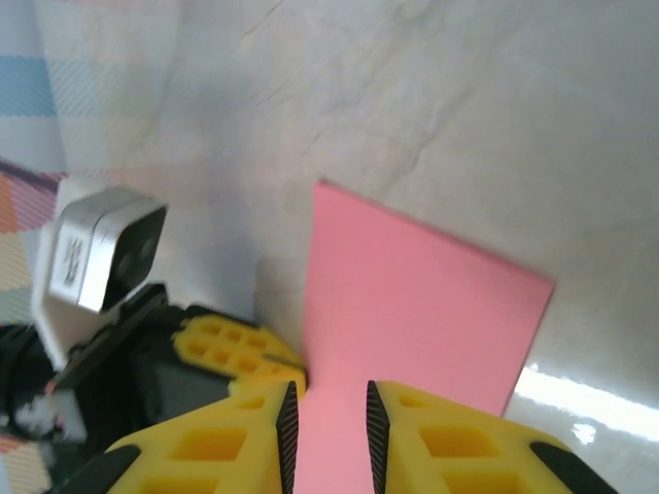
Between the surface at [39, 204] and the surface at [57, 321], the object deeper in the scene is the surface at [39, 204].
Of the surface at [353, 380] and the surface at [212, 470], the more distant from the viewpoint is the surface at [353, 380].
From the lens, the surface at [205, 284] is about 28.0 centimetres away.
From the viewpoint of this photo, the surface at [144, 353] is 17.6 centimetres away.
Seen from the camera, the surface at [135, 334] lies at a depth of 18.7 centimetres.
